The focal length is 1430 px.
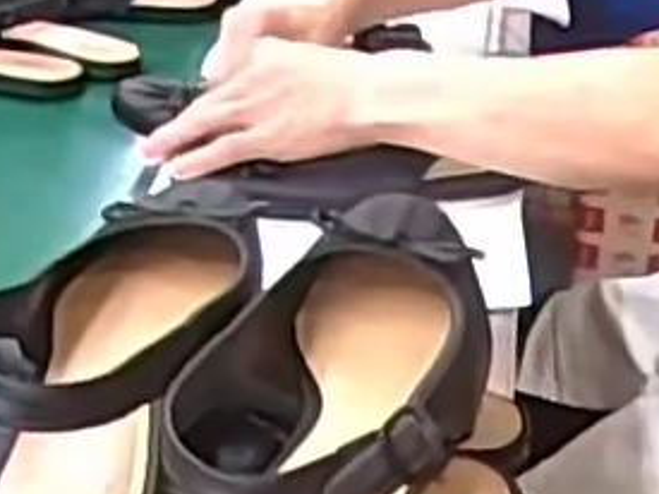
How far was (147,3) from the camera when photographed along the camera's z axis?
1398 mm

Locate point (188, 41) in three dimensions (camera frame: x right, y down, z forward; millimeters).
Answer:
(-132, -191, 1330)

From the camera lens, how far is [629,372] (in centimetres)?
107.5

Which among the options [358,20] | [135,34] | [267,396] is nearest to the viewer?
[267,396]

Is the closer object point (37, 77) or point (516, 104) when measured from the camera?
point (516, 104)

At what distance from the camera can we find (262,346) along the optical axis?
1.891ft

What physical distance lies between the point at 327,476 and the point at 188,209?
0.220m

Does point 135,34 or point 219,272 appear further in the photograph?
point 135,34

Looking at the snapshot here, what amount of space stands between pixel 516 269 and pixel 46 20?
534mm

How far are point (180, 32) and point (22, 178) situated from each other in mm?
225

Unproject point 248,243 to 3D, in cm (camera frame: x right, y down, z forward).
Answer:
(-3.7, -0.2, 65.4)

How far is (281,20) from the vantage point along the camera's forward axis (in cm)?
93.0

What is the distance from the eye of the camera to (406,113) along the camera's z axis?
82.8 centimetres

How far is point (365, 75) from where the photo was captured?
851mm

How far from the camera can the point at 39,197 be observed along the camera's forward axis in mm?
1217

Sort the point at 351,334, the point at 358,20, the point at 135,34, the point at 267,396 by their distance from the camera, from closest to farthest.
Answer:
the point at 267,396
the point at 351,334
the point at 358,20
the point at 135,34

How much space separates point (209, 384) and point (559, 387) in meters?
0.601

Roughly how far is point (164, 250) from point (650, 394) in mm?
485

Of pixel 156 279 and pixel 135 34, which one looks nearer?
pixel 156 279

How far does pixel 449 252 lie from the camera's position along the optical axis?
2.056ft

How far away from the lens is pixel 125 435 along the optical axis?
52.1 centimetres

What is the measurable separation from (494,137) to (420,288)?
0.181 meters

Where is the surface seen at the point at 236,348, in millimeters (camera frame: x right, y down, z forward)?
(-37, 40, 569)
